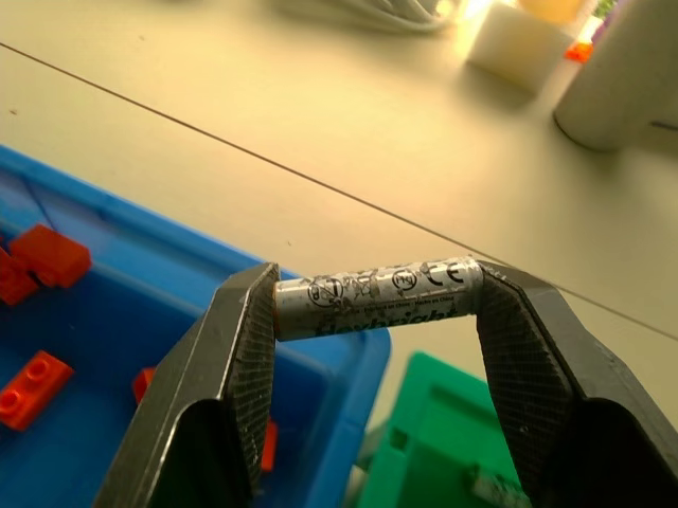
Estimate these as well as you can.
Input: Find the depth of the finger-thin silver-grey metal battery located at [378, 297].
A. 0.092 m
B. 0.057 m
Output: A
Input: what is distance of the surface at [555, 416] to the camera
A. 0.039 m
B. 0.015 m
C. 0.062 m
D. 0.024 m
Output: C
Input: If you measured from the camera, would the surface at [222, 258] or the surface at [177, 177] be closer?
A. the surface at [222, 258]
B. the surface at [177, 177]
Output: A
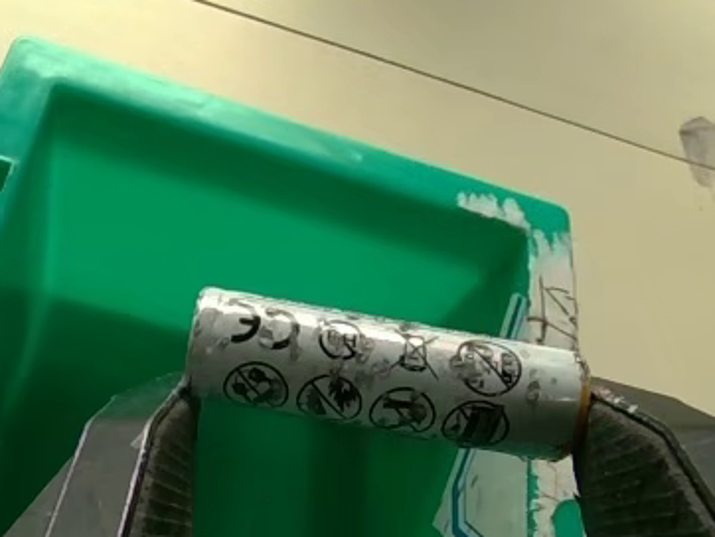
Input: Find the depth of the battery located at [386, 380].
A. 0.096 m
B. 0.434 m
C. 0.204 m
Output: A
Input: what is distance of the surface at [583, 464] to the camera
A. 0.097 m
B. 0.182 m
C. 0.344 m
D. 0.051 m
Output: A
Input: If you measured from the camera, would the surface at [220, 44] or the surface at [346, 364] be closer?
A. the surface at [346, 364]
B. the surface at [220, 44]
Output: A
